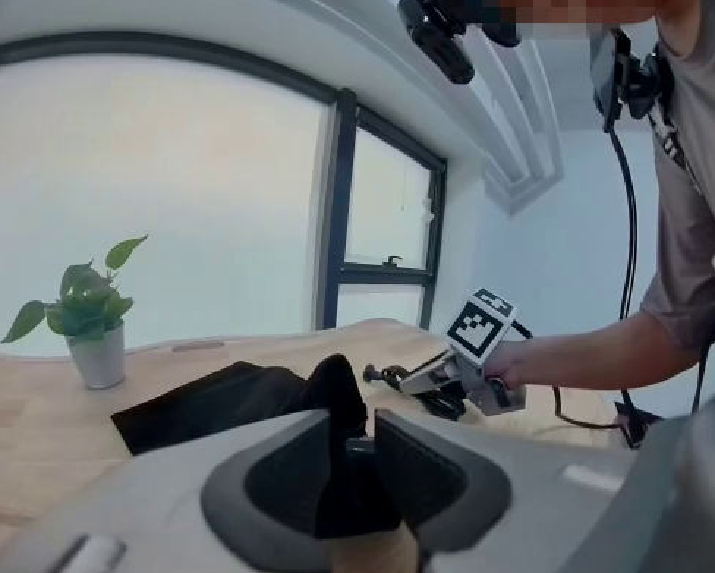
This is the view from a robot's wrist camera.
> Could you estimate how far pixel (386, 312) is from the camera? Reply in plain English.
Approximately 134.6 centimetres.
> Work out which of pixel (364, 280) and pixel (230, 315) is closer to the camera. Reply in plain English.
I'd say pixel (230, 315).
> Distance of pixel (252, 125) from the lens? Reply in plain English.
About 72.6 centimetres.
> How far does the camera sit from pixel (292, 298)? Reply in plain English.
Maybe 96.8 centimetres.
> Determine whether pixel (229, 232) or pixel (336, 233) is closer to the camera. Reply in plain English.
Pixel (229, 232) is closer to the camera.
